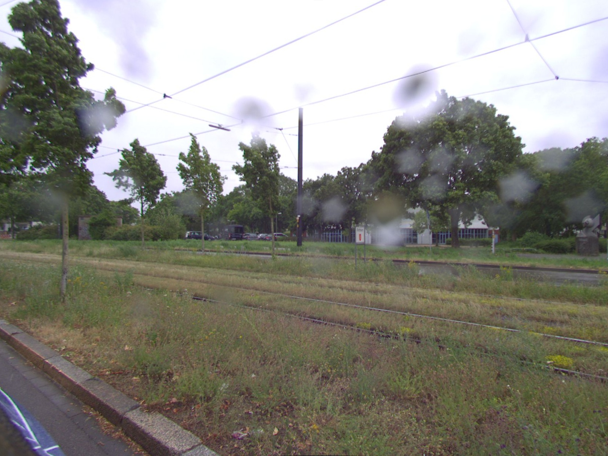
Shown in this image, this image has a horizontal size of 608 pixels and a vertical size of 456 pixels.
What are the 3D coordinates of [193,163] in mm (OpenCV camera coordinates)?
(-6179, -3493, 21594)

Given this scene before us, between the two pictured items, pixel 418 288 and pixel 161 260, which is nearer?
pixel 418 288

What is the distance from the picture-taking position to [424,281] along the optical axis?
34.9 ft

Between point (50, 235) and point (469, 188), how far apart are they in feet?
171

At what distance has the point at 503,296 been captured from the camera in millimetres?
8740

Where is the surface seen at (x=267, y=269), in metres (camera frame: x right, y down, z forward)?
(-1.41, 1.56, 14.85)

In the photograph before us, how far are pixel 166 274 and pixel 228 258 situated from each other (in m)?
5.33

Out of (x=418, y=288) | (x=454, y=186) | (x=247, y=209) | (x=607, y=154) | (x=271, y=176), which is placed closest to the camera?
(x=418, y=288)

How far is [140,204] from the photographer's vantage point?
80.7 feet

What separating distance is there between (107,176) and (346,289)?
1953 cm

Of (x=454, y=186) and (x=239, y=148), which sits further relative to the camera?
(x=454, y=186)

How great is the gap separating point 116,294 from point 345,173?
39.5 meters

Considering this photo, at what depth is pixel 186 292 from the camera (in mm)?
9495

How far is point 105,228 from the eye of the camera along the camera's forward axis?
48089mm

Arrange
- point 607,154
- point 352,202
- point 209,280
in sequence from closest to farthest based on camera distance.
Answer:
point 209,280, point 352,202, point 607,154

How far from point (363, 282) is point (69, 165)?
7.99 m

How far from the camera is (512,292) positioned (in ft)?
29.2

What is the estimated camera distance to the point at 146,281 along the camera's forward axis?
11.4 m

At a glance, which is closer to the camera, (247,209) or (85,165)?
(85,165)

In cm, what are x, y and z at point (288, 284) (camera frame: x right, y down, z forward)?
(-43, 155, 1080)

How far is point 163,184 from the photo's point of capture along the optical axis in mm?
24658

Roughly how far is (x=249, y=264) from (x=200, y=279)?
4.09 metres

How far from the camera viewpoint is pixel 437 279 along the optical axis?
1082 cm
